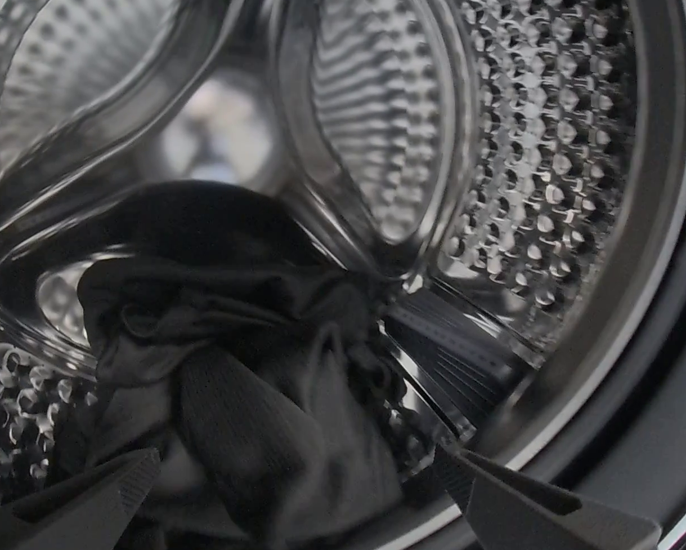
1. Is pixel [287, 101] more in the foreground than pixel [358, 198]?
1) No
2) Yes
2) Yes
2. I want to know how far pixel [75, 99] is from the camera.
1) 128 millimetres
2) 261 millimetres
1) 128 millimetres
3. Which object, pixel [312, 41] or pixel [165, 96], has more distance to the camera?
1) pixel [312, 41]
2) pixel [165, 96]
1) pixel [312, 41]
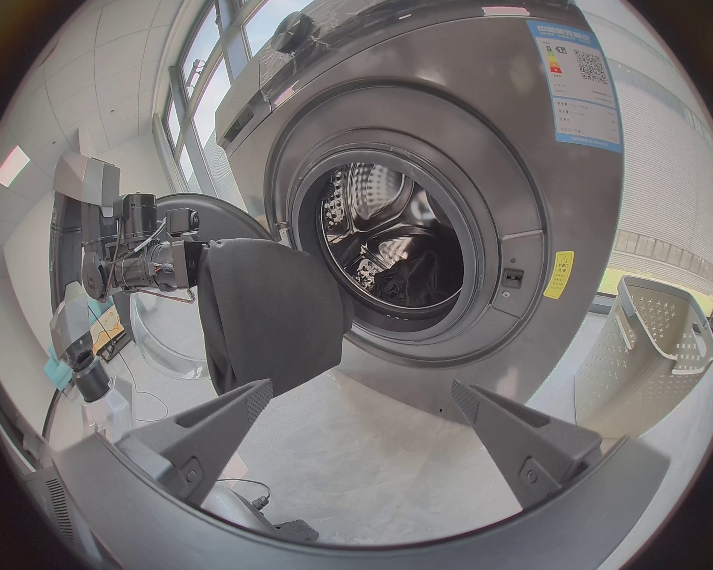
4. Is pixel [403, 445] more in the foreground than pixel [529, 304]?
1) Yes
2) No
2) No
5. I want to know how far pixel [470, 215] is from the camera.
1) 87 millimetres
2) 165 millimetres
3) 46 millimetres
2) 165 millimetres
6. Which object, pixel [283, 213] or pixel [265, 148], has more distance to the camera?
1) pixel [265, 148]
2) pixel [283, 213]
2) pixel [283, 213]
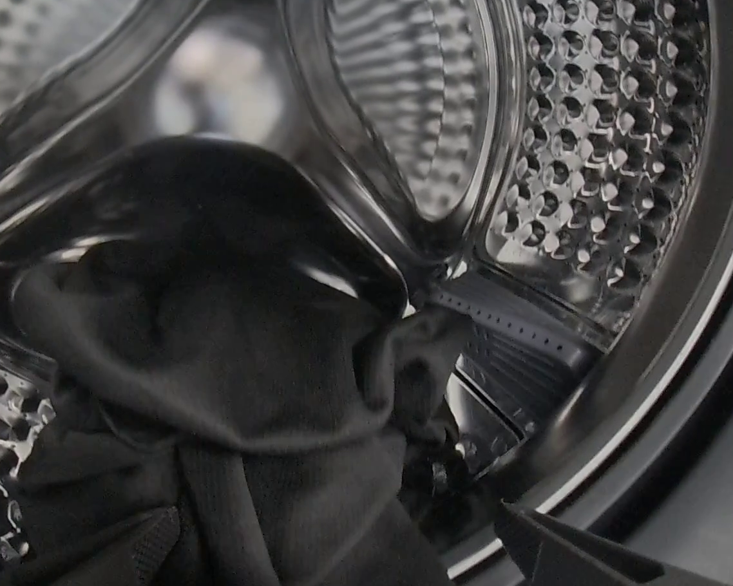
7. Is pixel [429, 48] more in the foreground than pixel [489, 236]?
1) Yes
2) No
1) Yes
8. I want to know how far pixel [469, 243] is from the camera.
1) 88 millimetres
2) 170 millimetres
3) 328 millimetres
3) 328 millimetres
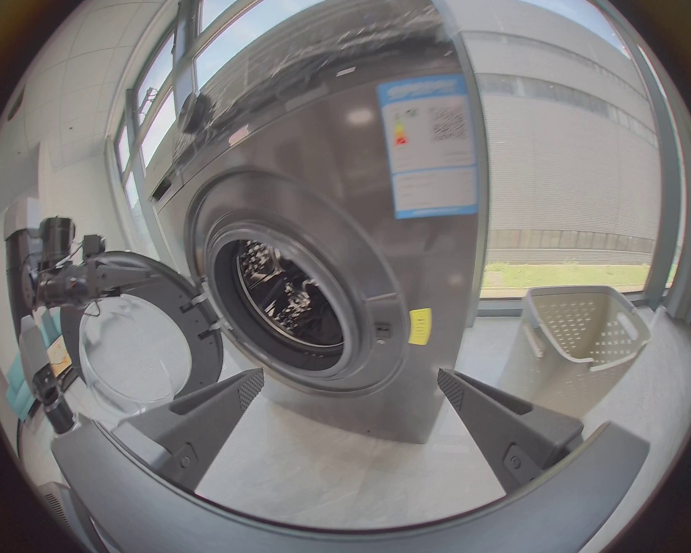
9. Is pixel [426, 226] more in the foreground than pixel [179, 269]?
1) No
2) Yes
2) Yes
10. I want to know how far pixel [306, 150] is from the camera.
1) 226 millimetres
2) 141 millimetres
2) 141 millimetres
